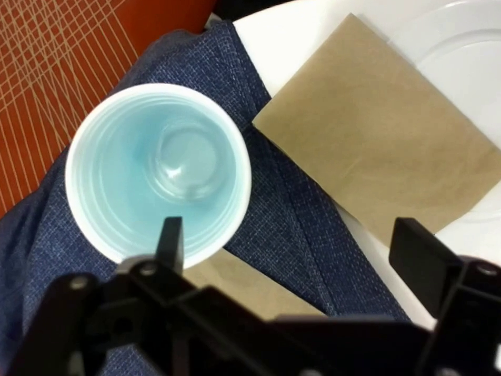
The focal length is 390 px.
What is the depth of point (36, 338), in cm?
8.6
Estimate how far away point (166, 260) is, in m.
0.124
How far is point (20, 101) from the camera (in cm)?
57.9
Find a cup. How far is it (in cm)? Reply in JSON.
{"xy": [158, 166], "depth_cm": 30.6}
